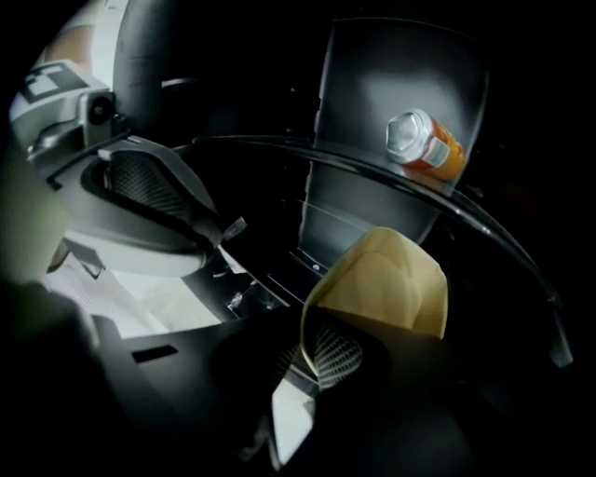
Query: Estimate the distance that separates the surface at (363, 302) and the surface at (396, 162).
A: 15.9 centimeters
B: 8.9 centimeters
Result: A
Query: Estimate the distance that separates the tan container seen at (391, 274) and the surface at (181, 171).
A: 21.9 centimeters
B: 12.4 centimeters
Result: A
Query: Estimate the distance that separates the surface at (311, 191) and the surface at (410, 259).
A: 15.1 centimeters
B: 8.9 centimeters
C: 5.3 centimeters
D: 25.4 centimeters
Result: D
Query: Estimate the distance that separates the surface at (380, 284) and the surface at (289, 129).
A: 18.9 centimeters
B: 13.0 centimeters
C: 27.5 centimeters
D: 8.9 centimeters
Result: C
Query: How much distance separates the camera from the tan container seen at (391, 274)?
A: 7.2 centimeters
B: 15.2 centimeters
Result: B
